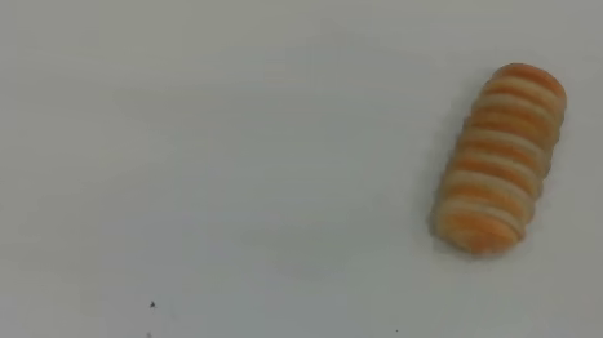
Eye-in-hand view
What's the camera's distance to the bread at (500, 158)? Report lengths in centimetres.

Approximately 51.3 cm.

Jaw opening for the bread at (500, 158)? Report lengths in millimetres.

Approximately 63 mm.

